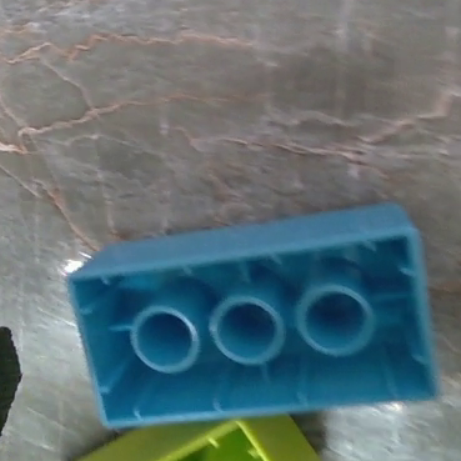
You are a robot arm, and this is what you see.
depth from camera for the upside-down blue lego near (254,327)
Approximately 9cm
